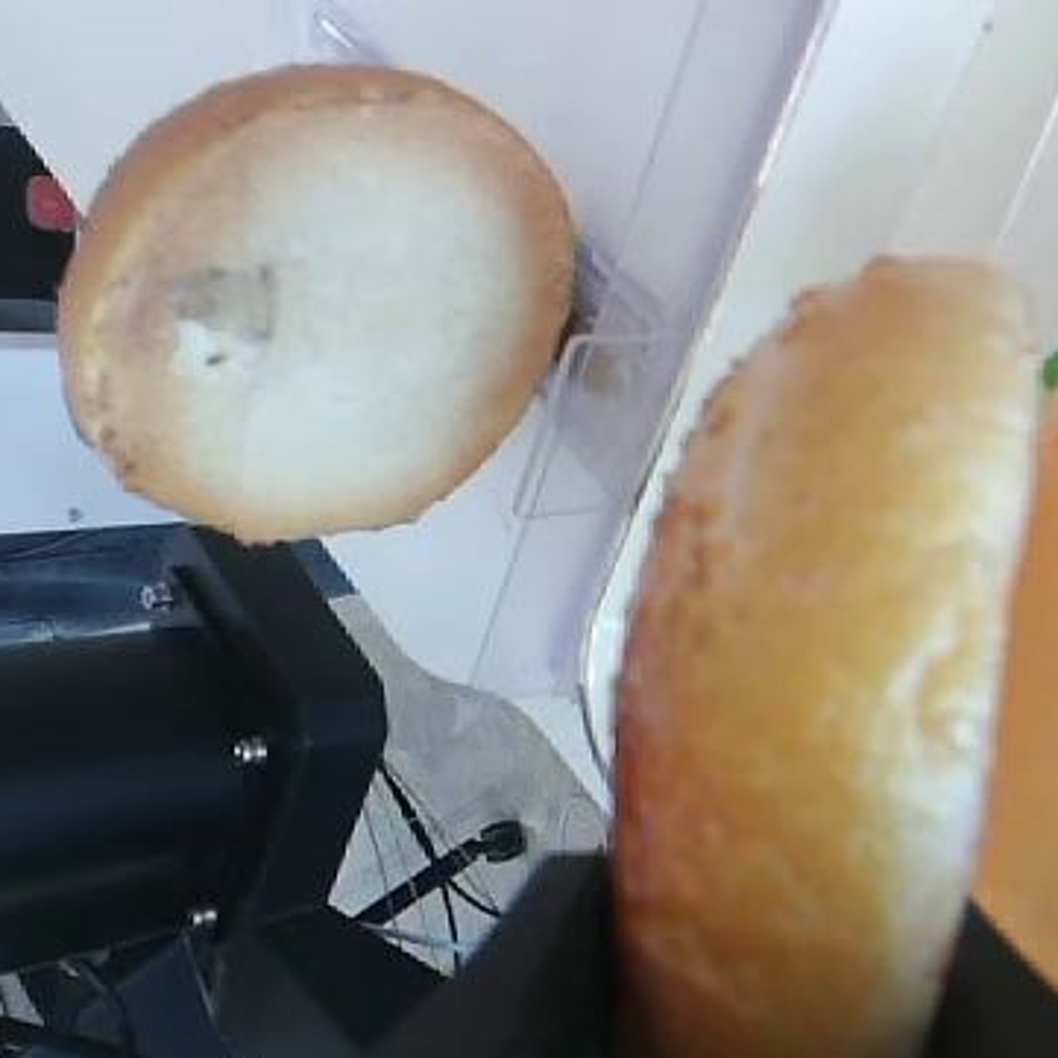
[request] How wide does the hand have to open to take the bun seen at (315,306)? I need it in m. Answer in JSON.
[reply] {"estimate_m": 0.093}
